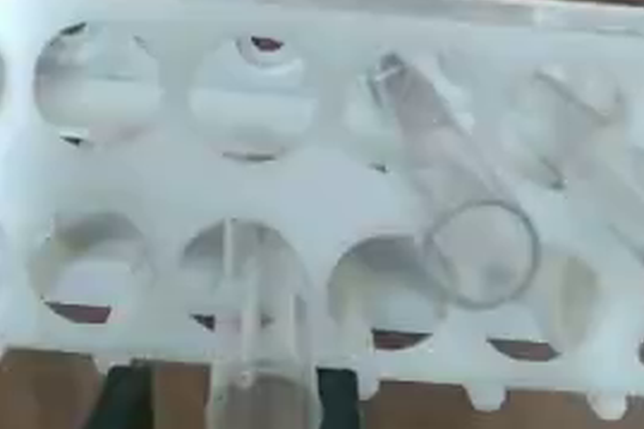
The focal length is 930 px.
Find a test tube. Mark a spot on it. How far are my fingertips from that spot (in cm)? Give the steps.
Where the fingertips would meet: pixel (235, 418), depth: about 15.6 cm
Test tube: pixel (262, 403), depth: about 14.0 cm
Forward = object depth - fingertip depth = 14.0 - 15.6 = -1.6 cm
Right of the fingertips: about 0.5 cm
Down from the fingertips: about -0.7 cm
Straight-line distance = sqrt(forward^2 + right^2 + down^2) = sqrt((-1.6)^2 + 0.5^2 + (-0.7)^2) = 1.8 cm
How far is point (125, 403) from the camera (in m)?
0.136
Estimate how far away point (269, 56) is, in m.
0.204
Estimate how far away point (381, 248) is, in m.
0.180
